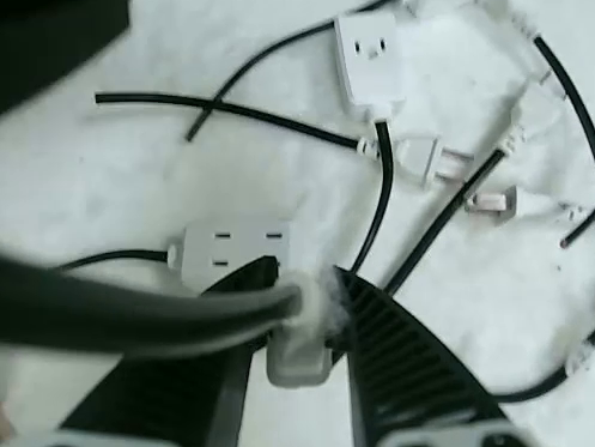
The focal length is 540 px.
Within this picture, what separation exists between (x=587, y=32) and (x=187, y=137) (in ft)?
0.678

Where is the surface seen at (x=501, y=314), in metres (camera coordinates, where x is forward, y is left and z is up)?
(0.223, -0.085, -0.038)

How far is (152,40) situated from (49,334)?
10.47 inches

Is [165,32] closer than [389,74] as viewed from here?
No

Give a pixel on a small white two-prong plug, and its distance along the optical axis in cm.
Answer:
[296,355], 11.8 cm

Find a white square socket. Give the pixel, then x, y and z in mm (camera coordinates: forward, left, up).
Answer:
[369,64], at (249, -33, 74)

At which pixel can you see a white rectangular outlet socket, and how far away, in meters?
[232,249], 0.232 meters

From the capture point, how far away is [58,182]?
26.6cm

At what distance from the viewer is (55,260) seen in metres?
0.253

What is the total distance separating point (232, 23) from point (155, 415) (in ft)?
0.794

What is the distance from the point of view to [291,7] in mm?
287

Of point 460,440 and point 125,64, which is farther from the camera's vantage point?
point 125,64

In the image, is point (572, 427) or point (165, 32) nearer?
point (572, 427)

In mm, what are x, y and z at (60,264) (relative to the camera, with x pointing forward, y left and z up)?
(252, 107, -18)

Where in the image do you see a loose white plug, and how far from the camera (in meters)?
[426,156], 0.239 meters

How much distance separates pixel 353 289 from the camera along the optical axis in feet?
0.407

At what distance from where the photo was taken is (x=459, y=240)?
0.236 m

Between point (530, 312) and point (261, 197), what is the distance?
12.8cm

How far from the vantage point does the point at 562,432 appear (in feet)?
0.679

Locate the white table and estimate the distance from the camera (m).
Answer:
[77, 197], 0.262 m

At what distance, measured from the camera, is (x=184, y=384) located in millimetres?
95

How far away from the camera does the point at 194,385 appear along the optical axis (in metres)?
0.094
